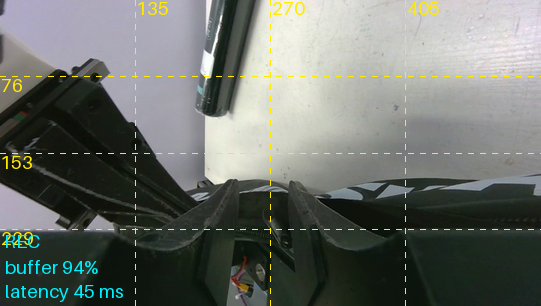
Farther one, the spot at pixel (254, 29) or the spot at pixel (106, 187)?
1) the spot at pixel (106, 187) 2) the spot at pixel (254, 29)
2)
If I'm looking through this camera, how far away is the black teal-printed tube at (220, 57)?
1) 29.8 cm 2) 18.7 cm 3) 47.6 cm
3)
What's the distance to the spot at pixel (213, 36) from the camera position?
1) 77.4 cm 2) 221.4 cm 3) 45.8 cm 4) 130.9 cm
3)
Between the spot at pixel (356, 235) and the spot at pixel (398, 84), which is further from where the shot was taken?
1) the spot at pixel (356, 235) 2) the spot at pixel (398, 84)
2)
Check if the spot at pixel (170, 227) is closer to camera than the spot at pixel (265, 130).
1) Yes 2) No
1)
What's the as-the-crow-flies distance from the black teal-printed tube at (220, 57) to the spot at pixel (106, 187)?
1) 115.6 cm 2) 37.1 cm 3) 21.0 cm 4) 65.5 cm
2)
